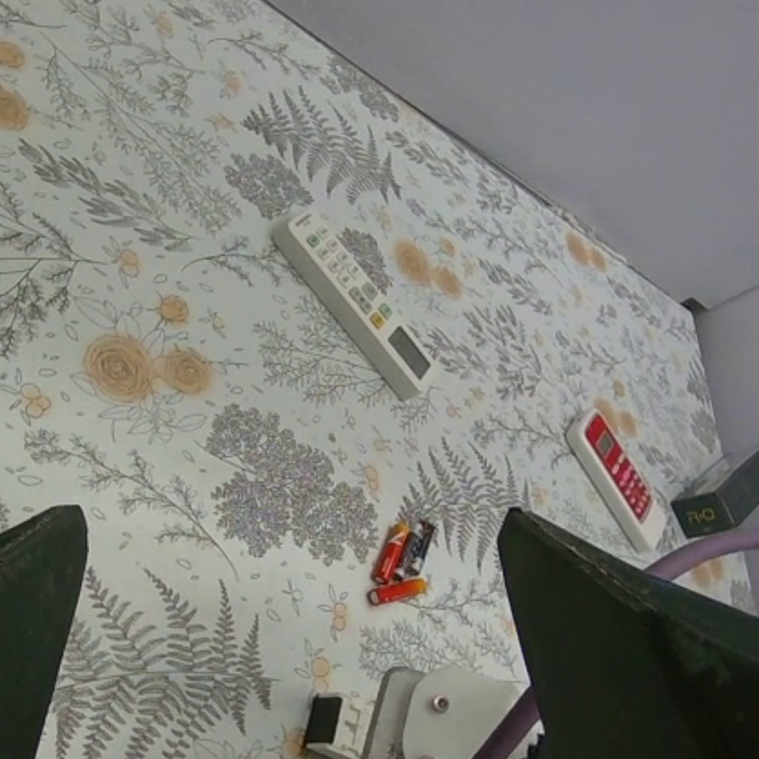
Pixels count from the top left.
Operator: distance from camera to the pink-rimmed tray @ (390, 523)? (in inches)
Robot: Not in view.
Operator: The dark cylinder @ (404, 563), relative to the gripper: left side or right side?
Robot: right
